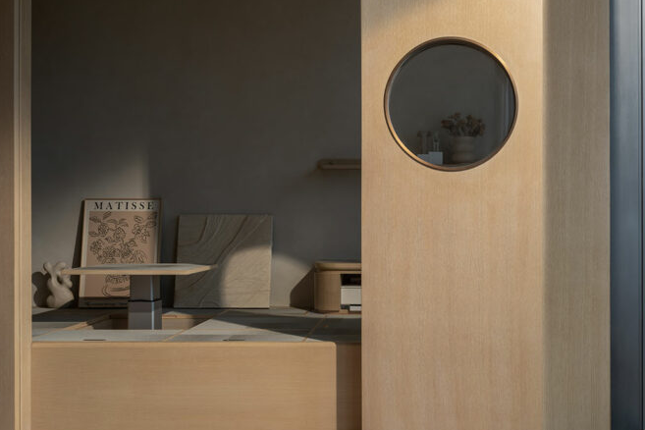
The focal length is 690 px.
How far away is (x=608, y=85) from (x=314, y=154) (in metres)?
2.36

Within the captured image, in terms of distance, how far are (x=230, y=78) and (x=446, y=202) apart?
257 centimetres

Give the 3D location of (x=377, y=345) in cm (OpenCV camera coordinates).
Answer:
(22, 53, 277)

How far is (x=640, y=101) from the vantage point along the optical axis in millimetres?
2799

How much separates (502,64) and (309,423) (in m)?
1.67

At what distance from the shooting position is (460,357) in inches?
108

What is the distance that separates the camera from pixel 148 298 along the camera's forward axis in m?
3.78

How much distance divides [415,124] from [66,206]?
10.4ft

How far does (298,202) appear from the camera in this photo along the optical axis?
15.9ft

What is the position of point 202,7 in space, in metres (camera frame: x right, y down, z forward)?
(-0.84, -1.46, 4.90)

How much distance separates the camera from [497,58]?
2736mm

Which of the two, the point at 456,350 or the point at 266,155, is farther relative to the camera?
the point at 266,155

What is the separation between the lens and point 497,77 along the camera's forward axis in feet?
9.04

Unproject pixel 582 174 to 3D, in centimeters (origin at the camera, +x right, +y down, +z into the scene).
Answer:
(107, -17, 281)

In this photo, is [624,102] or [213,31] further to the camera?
[213,31]

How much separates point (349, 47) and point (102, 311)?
2.47m

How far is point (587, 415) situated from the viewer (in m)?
2.79

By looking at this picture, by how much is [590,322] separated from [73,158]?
146 inches

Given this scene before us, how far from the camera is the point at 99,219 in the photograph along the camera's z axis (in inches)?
194

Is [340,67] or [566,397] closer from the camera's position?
[566,397]

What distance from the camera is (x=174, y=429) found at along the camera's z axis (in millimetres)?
2916
